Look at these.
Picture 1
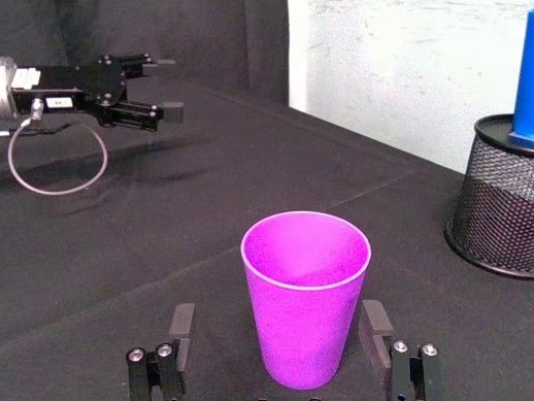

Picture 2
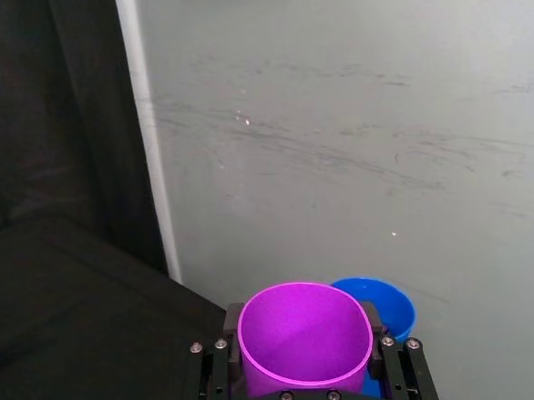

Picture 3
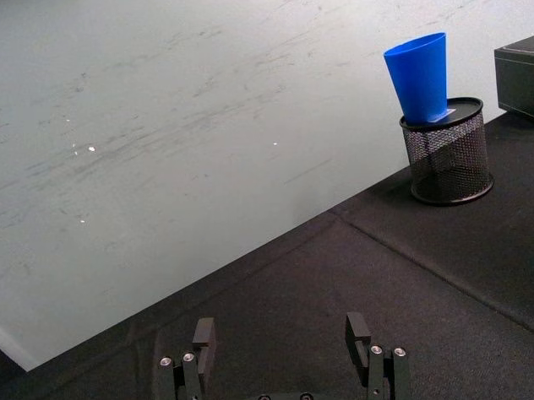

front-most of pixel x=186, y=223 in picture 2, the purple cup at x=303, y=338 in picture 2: the purple cup at x=303, y=338 in picture 2
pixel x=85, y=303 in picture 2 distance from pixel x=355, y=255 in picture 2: 44.6 cm
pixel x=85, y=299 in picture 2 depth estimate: 51.7 cm
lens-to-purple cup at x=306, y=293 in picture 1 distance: 17.6 cm
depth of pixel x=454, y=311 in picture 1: 27.9 cm
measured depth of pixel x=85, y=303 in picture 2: 50.7 cm
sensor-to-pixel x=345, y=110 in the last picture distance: 72.5 cm
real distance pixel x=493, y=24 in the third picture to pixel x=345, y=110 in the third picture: 41.7 cm
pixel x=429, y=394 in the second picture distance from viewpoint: 11.9 cm
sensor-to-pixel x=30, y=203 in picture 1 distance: 40.5 cm
